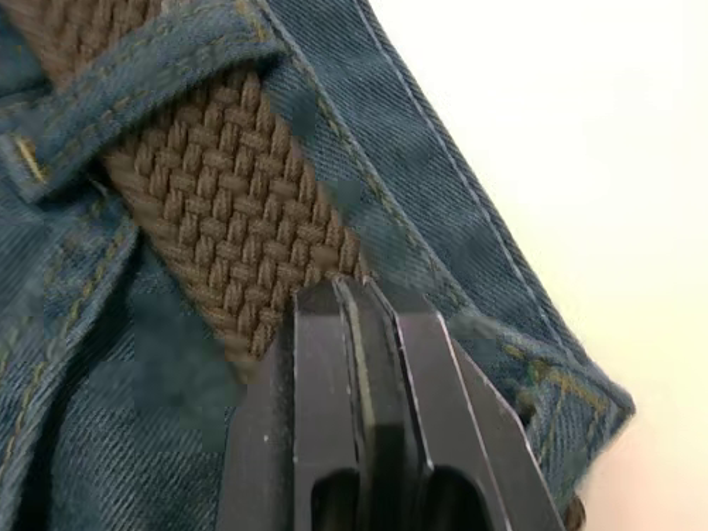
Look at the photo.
Query: Less than 11 centimeters between the lens and the spot at (x=335, y=325)?
Result: yes
Query: Let me know the depth of the braided belt seen at (x=218, y=222). A rough figure will do. Reply in plain English.
Result: 9 centimeters.
Query: Work out how far the spot at (x=177, y=178) is from the camera's viewpoint. A rough figure will do. Reply in plain English.
Result: 9 centimeters from the camera.
Query: The spot at (x=77, y=430) — depth? A rough figure will do. Reply in plain English.
Result: It's about 8 centimeters away.
Query: How far is the spot at (x=245, y=163) from where the picture was taken? A rough figure will do. Reply in plain English.
Result: Maybe 9 centimeters.
Query: is the spot at (x=399, y=410) more distant from the lens than the spot at (x=560, y=500)
Result: no
